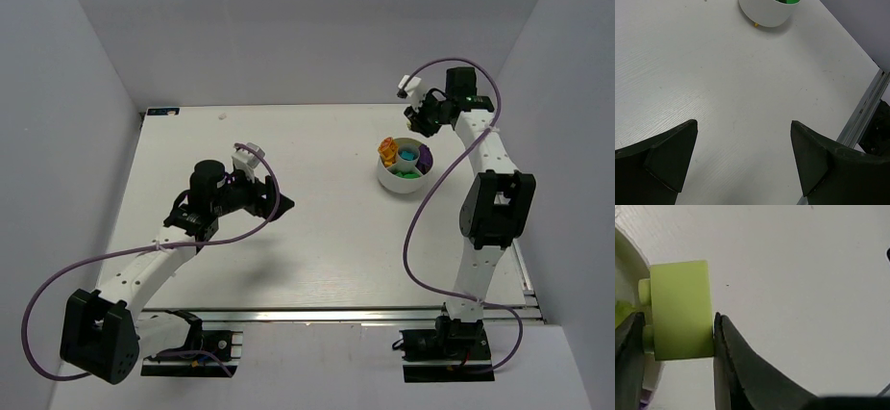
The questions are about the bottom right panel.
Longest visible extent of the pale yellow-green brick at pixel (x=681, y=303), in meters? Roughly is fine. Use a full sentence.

The true length of the pale yellow-green brick at pixel (x=681, y=303), not its pixel size, is 0.03 m.

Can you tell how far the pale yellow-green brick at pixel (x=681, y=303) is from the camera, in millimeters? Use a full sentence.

The estimated depth of the pale yellow-green brick at pixel (x=681, y=303) from the camera is 138 mm.

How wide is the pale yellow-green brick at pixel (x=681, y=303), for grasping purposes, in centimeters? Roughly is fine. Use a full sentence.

The pale yellow-green brick at pixel (x=681, y=303) measures 2 cm across.

